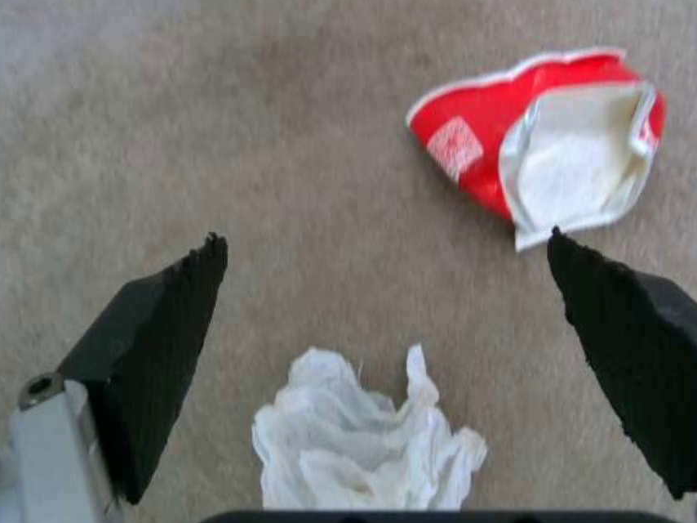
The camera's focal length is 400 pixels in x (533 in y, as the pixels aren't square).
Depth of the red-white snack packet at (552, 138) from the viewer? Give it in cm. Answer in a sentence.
Seen from the camera, the red-white snack packet at (552, 138) lies at a depth of 23.5 cm.
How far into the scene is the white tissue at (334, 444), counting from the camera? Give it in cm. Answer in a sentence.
The white tissue at (334, 444) lies at roughly 19.3 cm from the camera.
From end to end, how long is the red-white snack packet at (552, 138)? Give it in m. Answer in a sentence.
Tip to tip, the red-white snack packet at (552, 138) measures about 0.132 m.
